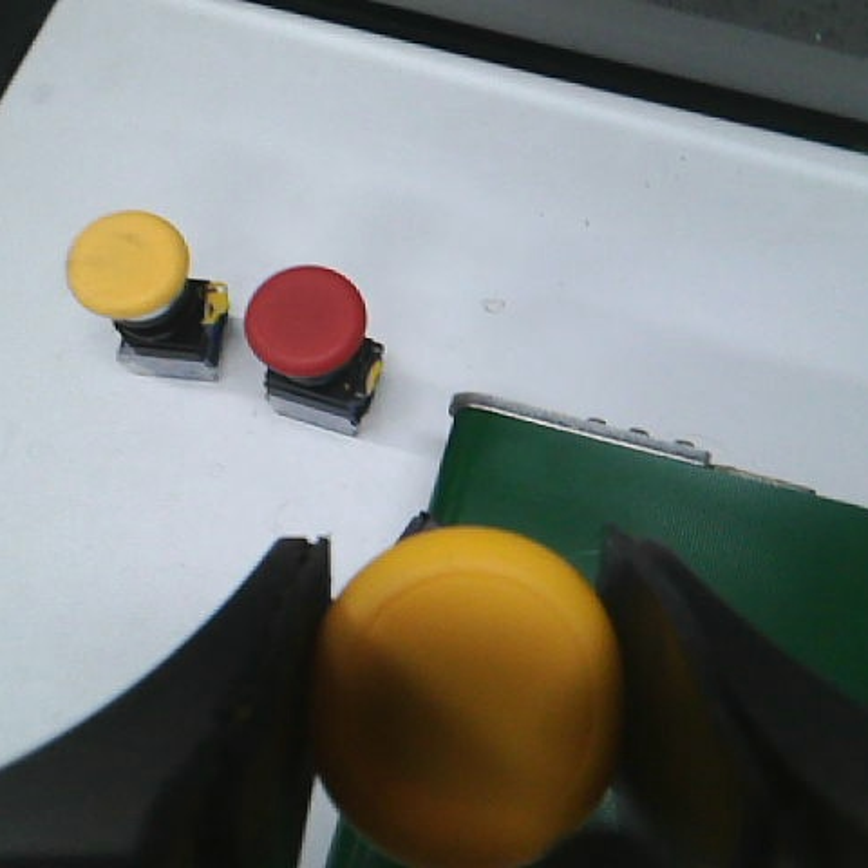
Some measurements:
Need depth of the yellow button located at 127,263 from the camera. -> 281 mm.
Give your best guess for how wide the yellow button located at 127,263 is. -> 36 mm.
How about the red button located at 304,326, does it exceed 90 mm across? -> No.
